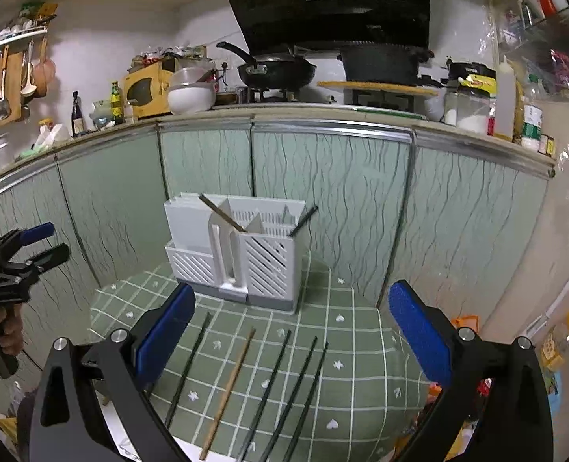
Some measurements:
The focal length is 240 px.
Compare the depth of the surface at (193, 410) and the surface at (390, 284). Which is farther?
the surface at (390, 284)

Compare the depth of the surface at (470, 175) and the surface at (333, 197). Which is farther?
the surface at (333, 197)

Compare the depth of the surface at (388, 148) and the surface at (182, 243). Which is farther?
the surface at (388, 148)

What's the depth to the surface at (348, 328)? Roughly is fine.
38 centimeters

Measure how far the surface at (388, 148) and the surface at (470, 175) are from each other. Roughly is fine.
22 centimeters

